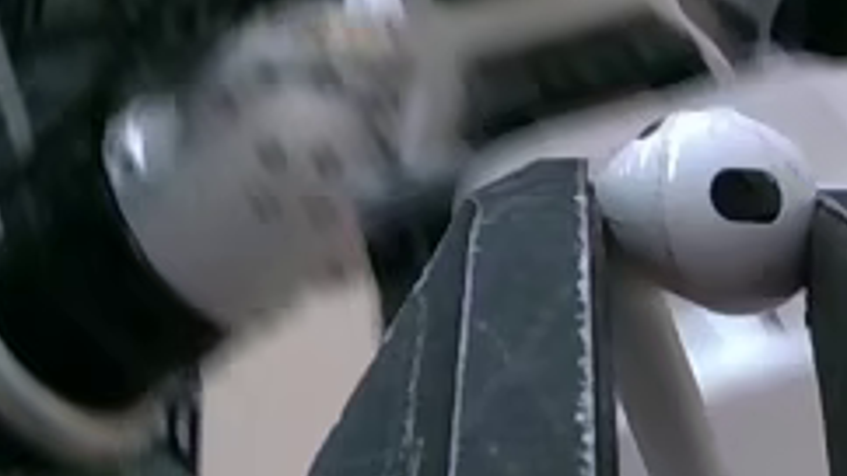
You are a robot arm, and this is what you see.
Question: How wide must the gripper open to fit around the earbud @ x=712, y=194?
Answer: My estimate is 1.6 cm.

